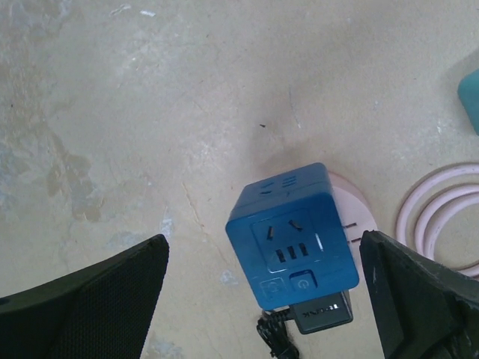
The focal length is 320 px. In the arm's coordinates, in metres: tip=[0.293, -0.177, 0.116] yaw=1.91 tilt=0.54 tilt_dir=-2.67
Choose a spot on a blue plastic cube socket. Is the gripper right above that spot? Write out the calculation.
Blue plastic cube socket: pixel (284, 227)
Spot straight below the gripper: (273, 219)
Gap right in the picture ≈ 0.006 m
Gap up in the picture ≈ -0.004 m
Picture right, in the arm's axes = (cos(yaw), sin(yaw)) = (cos(1.91), sin(1.91)) = (-0.333, 0.943)
Picture up, in the arm's axes = (-sin(yaw), cos(yaw)) = (-0.943, -0.333)
Move = gap right × picture right + gap up × picture up = 0.006 × (-0.333, 0.943) + (-0.004) × (-0.943, -0.333) = (0.002, 0.007) m
Target = tip + move = (0.293, -0.177) + (0.002, 0.007) = (0.295, -0.170) m
Distance to move = √(0.002² + 0.007²) = 0.007 m
Lined up (within 0.02 m)? 0.007 < 0.02, so yes
